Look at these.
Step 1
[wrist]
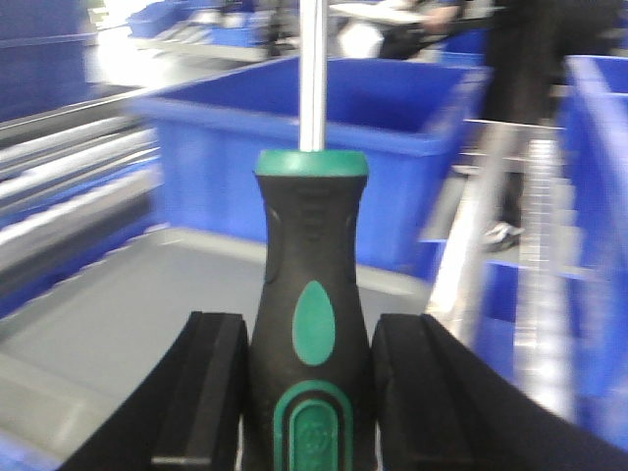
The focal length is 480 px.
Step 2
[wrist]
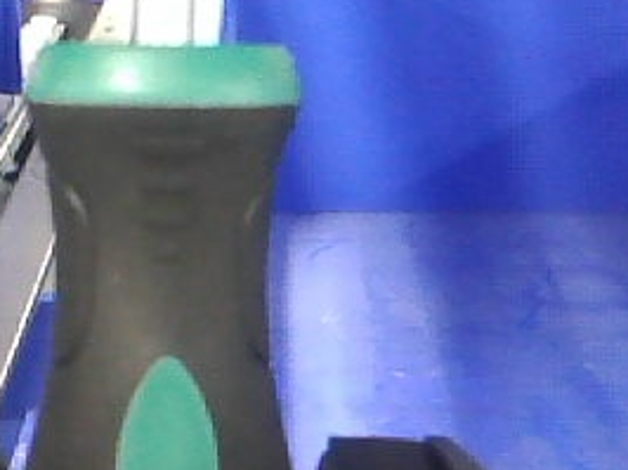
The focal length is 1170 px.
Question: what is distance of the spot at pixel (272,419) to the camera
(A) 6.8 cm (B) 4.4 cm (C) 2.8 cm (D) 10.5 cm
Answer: D

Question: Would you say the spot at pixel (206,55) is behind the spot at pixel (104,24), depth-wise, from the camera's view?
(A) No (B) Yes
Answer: A

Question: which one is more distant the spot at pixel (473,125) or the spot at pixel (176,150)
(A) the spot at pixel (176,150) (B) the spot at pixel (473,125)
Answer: B

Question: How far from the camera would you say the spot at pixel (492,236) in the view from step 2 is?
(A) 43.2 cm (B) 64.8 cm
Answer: B

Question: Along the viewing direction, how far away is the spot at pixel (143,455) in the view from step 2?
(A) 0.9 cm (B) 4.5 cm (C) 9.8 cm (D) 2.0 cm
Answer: C

